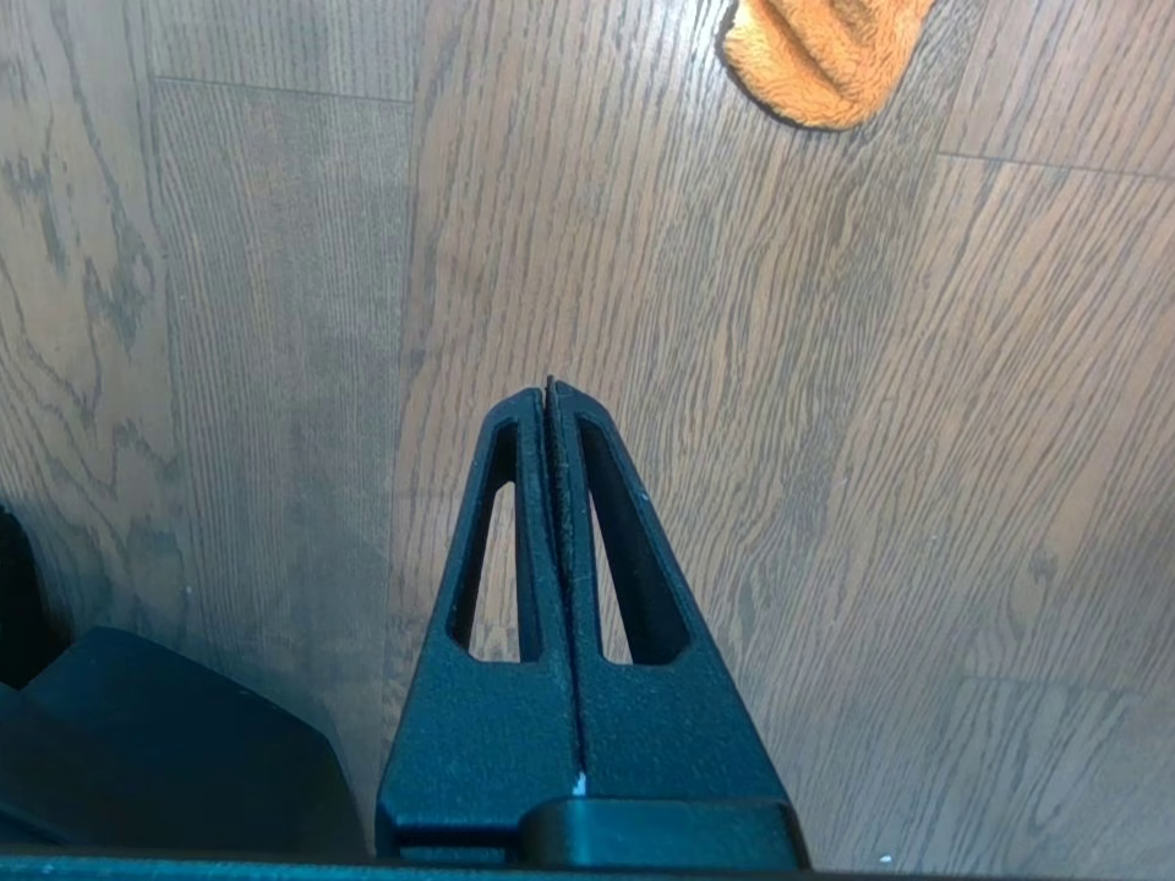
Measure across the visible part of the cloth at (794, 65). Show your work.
True span ≈ 7.3 cm
Edge pixels: (726, 65), (907, 65)
Apparent span = 907 − 726 = 181 px
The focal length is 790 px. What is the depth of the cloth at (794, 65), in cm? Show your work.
Depth = focal length × true span ÷ apparent span = 790 × 7.3 ÷ 181 = 31.9 cm
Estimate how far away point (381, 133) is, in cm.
38.1
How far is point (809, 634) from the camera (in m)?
0.498
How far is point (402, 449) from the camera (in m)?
0.455
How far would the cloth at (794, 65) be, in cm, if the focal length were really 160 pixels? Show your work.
Depth = focal length × true span ÷ apparent span = 160 × 7.3 ÷ 181 = 6.5 cm
